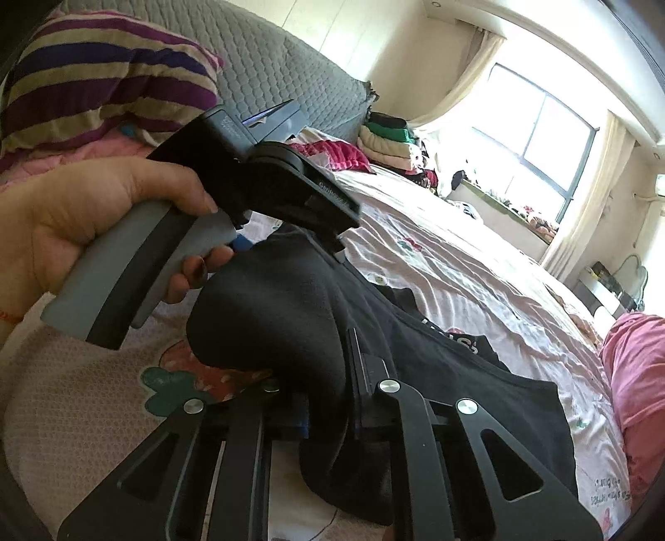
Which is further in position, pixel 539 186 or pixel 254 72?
pixel 539 186

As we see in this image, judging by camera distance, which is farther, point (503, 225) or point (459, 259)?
point (503, 225)

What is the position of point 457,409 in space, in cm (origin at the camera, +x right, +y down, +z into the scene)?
(4.0, 4.3, 6.4)

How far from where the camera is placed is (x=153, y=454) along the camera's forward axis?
43 mm

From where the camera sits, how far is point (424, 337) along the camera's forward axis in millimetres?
246

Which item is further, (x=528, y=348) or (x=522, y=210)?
(x=522, y=210)

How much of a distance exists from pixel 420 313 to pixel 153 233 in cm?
28.3

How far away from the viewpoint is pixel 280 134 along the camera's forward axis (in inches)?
5.86

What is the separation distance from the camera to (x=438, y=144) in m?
2.165

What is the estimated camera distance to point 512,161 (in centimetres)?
246.5

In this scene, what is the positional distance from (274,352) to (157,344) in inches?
4.58

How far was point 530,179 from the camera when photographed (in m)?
2.414

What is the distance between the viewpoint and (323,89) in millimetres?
1156

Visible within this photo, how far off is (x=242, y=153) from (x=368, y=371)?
0.113m

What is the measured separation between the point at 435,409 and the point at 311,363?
0.047 metres

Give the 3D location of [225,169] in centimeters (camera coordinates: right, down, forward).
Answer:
(-5.2, -5.1, 11.2)

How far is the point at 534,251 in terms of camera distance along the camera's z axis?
2.182 m

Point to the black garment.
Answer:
(291, 300)
